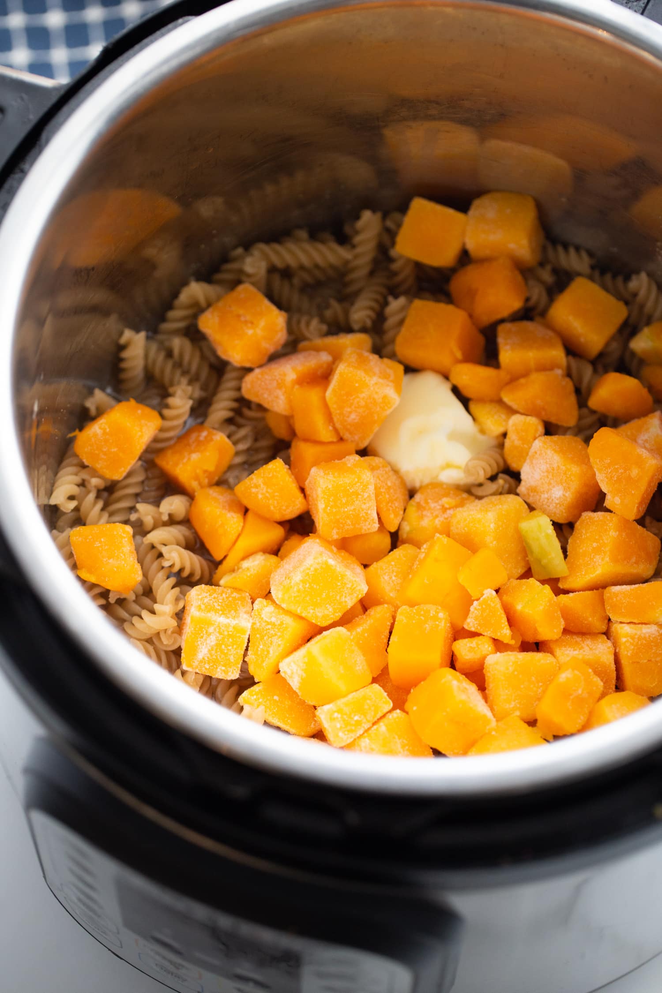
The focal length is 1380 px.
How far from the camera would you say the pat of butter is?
About 45.5 cm.

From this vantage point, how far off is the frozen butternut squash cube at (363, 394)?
About 43.7 cm.

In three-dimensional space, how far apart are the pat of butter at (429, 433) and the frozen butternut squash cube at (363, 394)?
About 3.1 cm.

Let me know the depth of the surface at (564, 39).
About 39.7 cm.

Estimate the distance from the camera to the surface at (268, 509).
About 44.0 cm.

